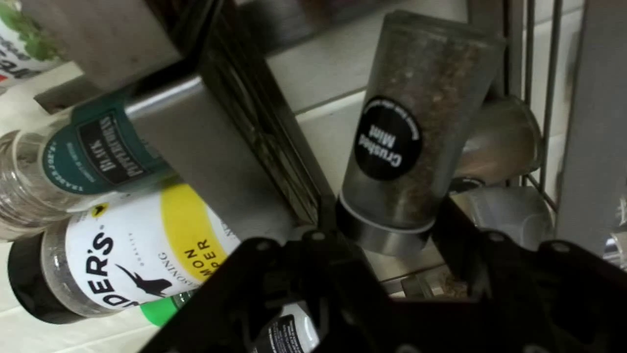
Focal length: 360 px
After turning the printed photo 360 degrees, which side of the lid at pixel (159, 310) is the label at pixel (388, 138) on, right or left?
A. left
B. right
B
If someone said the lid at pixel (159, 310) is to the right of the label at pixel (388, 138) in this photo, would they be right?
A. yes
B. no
B
